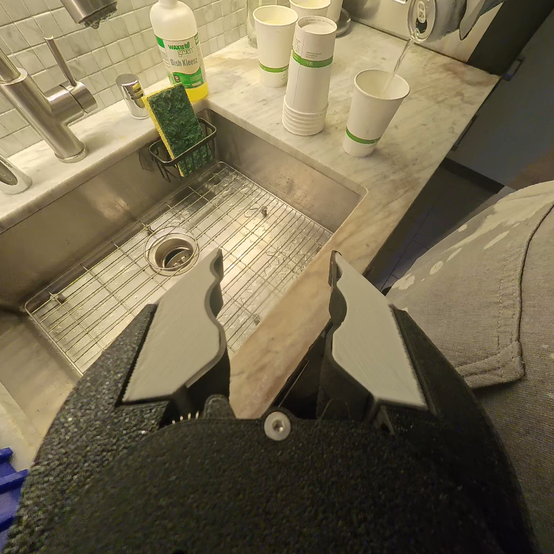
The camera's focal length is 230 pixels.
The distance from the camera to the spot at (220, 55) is 23.5 in.
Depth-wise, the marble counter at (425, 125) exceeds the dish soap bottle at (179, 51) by 3.2 in.
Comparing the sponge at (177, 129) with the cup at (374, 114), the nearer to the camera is the cup.
